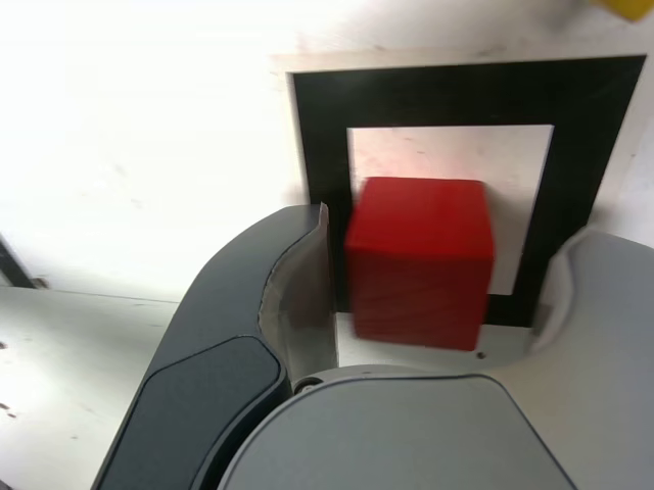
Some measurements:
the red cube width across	39 millimetres
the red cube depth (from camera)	109 millimetres
